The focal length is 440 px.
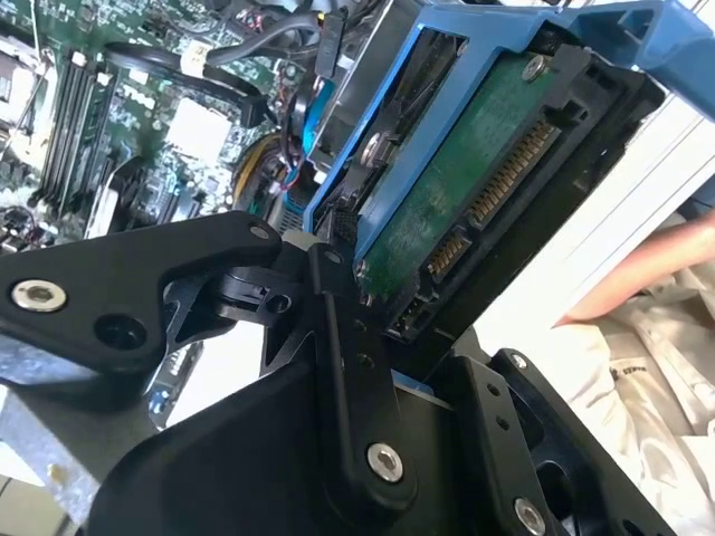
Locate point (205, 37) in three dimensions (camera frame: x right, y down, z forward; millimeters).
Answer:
(-120, -183, 349)

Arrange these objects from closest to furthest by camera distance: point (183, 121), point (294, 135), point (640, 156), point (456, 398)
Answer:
point (456, 398)
point (294, 135)
point (183, 121)
point (640, 156)

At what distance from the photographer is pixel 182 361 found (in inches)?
16.01

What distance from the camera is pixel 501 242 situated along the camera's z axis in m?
0.09

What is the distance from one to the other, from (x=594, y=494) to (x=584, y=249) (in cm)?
44.8

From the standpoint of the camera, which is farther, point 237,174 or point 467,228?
point 237,174

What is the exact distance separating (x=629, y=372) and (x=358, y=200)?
1.955ft

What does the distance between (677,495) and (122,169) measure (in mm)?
715

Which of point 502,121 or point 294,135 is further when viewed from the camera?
point 294,135

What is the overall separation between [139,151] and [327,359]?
388 mm

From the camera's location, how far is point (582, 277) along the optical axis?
50.1cm

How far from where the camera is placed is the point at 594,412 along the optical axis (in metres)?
0.60

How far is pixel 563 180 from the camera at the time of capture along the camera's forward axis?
3.35 inches

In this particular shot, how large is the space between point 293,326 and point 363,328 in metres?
0.03

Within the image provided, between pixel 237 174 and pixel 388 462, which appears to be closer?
pixel 388 462

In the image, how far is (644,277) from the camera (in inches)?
23.49

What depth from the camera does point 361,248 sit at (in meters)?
0.13

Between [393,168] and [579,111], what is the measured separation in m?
0.06

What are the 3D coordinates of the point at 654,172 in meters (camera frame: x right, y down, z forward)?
(0.294, -0.093, 0.432)

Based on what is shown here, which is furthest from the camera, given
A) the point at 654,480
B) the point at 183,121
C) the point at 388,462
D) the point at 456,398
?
the point at 654,480

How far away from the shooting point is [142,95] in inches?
14.60

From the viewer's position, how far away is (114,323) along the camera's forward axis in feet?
0.22

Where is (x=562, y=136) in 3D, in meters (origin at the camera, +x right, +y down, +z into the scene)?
(0.039, -0.025, 0.084)
